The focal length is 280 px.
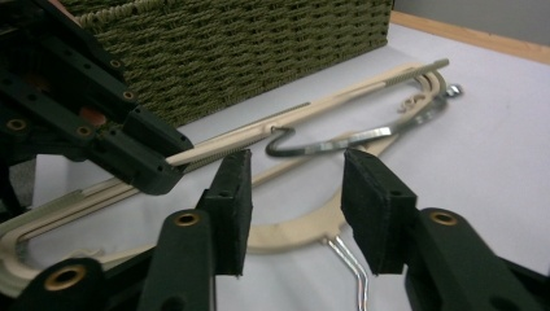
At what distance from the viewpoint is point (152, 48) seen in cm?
24.3

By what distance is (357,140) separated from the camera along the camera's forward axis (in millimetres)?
239

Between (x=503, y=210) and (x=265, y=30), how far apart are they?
249mm

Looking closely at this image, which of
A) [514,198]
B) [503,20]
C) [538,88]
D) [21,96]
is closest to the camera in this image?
[21,96]

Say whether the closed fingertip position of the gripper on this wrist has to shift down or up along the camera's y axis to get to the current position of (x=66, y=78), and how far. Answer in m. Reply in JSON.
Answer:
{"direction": "up", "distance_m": 0.047}

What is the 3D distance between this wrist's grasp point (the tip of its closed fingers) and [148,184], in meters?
0.079

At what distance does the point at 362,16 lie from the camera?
1.090ft

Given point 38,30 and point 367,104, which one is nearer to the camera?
point 38,30

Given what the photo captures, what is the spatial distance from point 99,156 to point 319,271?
0.134m

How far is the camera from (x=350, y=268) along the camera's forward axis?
165 millimetres

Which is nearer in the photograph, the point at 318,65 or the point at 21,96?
the point at 21,96

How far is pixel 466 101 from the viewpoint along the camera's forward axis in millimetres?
266

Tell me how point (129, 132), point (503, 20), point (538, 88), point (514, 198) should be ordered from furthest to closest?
point (503, 20)
point (538, 88)
point (514, 198)
point (129, 132)

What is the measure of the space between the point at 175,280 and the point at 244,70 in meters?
0.271

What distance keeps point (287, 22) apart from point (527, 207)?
0.830 feet

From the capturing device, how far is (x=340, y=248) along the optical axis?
175 mm

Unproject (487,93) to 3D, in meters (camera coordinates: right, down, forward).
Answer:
(0.205, -0.059, 0.270)

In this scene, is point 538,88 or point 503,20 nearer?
point 538,88

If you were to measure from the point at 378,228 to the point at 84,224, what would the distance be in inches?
8.90

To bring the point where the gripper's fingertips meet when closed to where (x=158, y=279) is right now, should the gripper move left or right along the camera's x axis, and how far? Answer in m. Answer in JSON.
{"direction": "left", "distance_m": 0.030}

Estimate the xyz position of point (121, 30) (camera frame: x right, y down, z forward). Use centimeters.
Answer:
(-12.4, -10.1, 22.6)

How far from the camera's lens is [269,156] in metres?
0.244

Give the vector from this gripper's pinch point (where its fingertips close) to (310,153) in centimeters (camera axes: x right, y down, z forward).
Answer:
(2.2, -0.8, 12.7)

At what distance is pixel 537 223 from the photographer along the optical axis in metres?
0.170

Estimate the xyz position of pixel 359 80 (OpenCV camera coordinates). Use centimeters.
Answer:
(9.7, -8.4, 31.8)

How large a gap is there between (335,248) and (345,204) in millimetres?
81

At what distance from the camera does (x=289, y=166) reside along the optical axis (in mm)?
231
